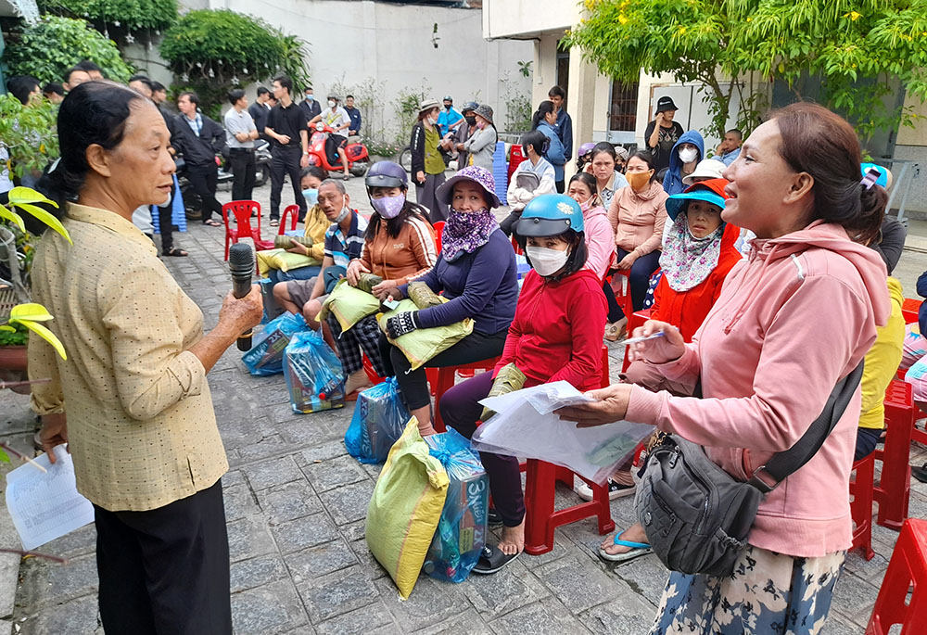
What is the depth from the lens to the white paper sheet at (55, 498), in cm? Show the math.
Opposite edges: (29, 461), (62, 537)
True span parallel to the image plane ≈ 25.4 cm
Apparent span = √((62 - 29)² + (537 - 461)²) = 83 px
Focal length ≈ 660 px
Depth = focal length × true span / apparent span = 660 × 25.4 / 83 = 202.0 cm
